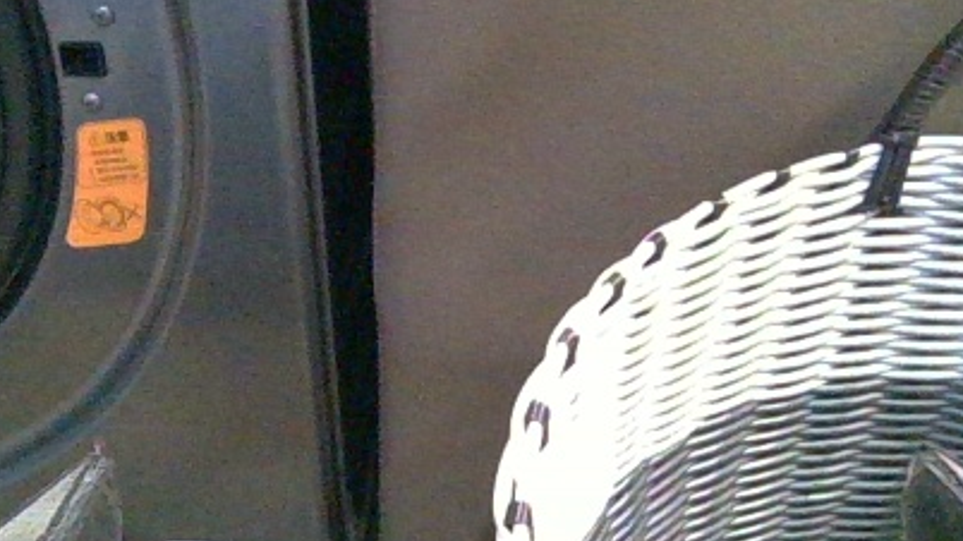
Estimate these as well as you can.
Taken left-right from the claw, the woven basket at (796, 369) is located 157 millimeters right.
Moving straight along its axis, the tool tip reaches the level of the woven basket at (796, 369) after 258 millimeters.
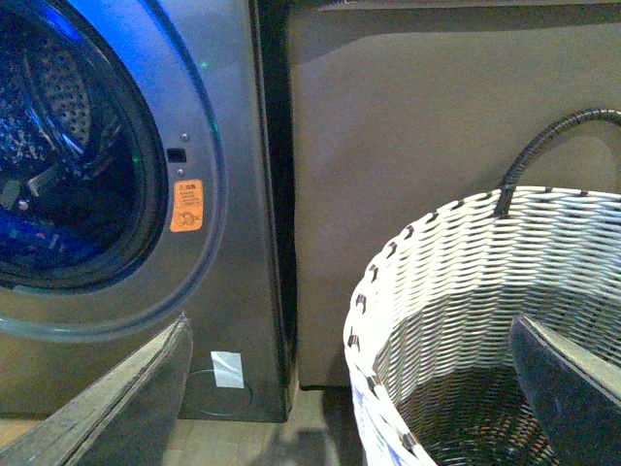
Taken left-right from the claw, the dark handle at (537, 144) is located 199 millimeters right.
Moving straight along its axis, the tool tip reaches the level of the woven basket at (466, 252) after 252 millimeters.
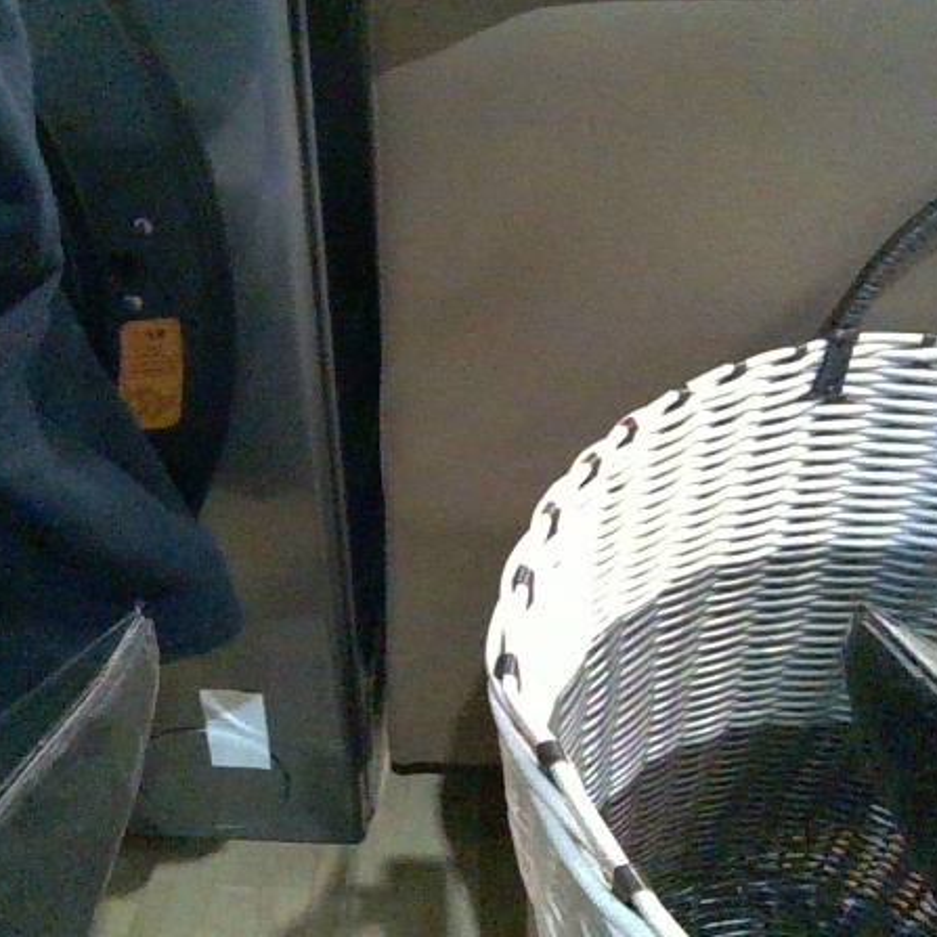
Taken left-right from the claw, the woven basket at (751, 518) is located 155 millimeters right.
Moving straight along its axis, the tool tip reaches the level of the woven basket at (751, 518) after 256 millimeters.
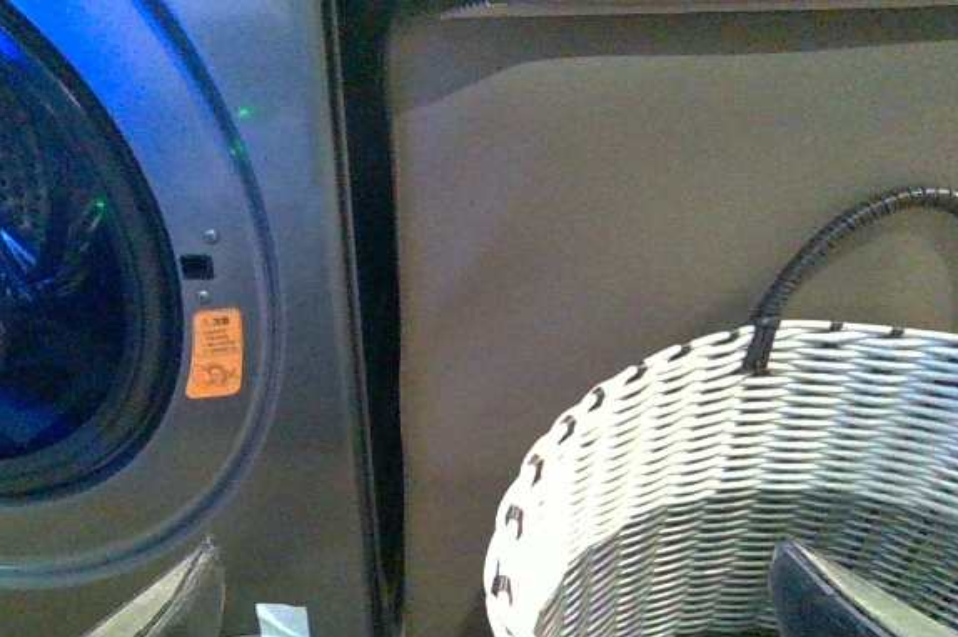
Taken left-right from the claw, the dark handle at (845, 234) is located 213 millimeters right.
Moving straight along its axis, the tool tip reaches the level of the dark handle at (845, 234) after 275 millimeters.
